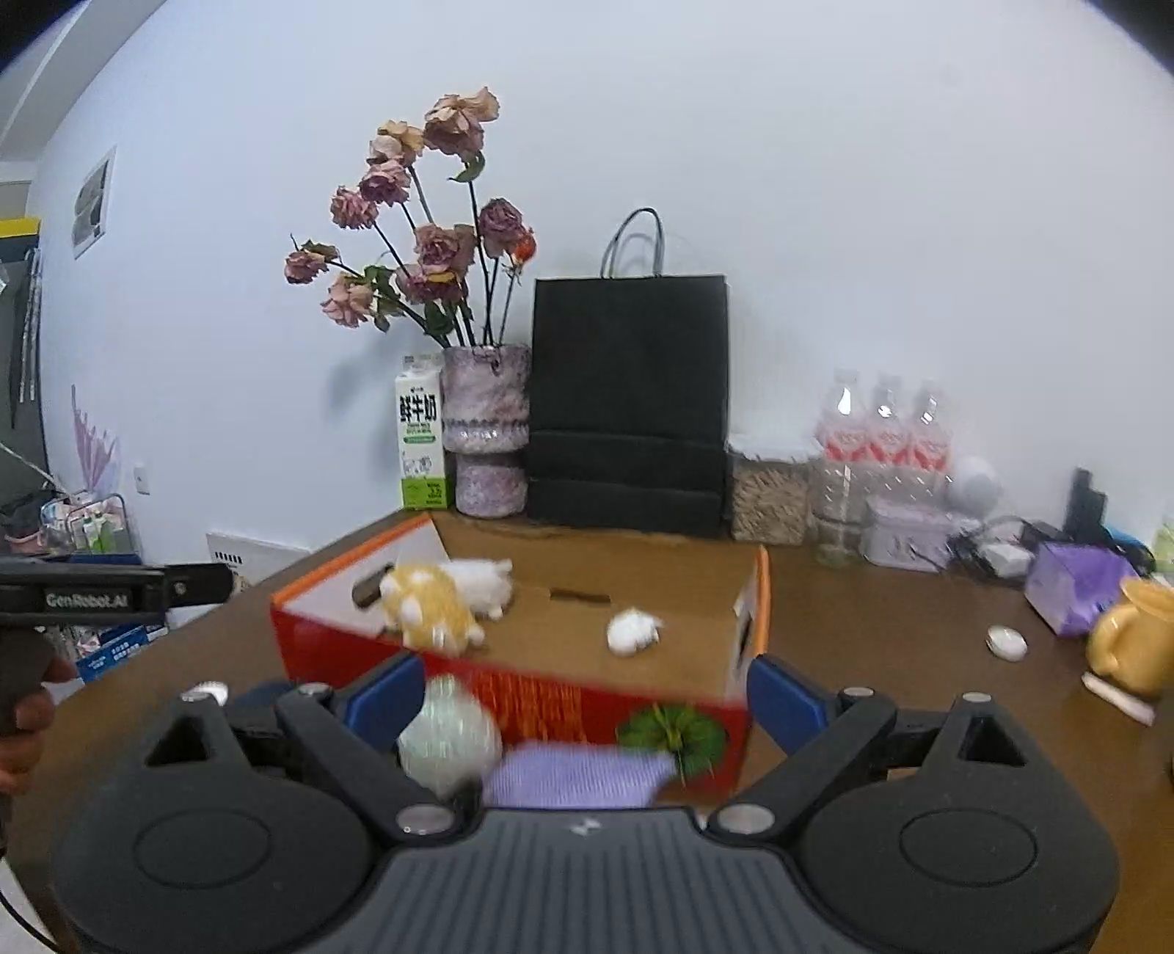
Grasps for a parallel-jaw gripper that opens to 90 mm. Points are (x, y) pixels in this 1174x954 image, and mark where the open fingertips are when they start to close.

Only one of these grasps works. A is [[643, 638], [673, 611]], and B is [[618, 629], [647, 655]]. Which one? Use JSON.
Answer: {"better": "B", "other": "finger_hits_object"}

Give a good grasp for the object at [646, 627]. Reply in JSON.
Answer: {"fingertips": [[599, 625], [673, 658]]}

